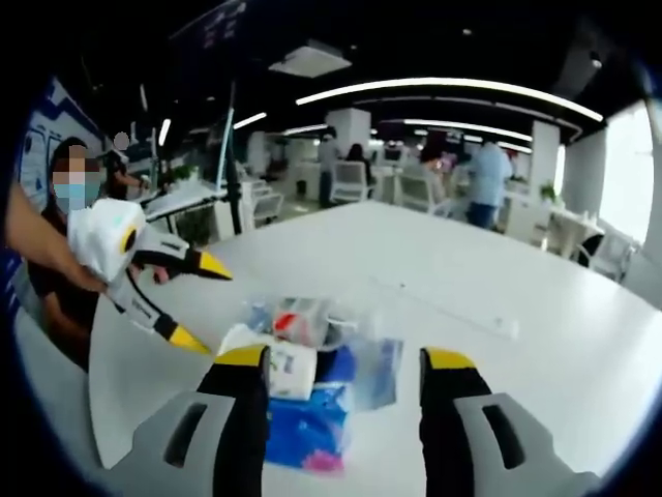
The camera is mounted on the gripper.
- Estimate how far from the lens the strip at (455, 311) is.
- About 0.332 metres.
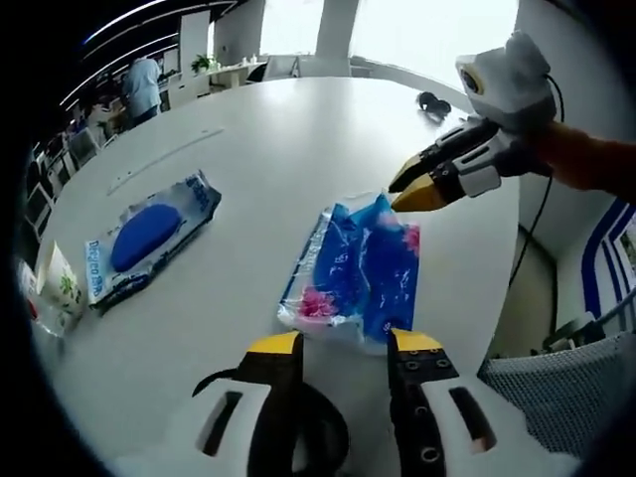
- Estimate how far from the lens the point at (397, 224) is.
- About 0.203 metres.
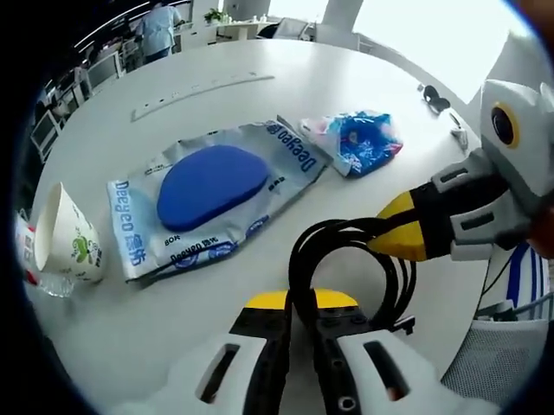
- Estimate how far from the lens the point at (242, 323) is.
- About 0.067 metres.
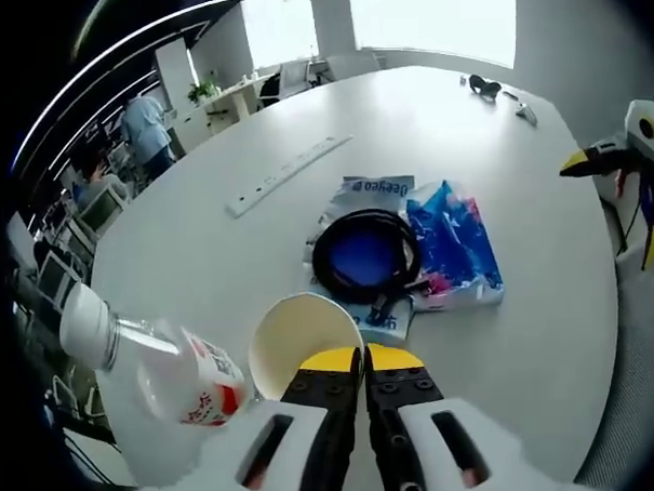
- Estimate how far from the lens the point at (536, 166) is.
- About 0.297 metres.
